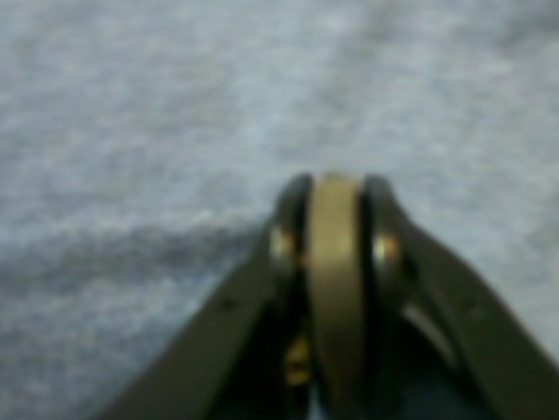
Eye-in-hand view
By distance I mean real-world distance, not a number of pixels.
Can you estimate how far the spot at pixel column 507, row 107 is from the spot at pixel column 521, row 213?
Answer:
3.8 centimeters
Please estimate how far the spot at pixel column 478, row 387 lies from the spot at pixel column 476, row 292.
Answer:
2.0 centimeters
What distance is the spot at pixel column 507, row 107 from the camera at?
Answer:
19.6 centimeters
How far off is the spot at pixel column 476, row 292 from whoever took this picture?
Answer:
8.2 centimeters
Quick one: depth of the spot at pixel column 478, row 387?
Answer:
6.5 centimeters
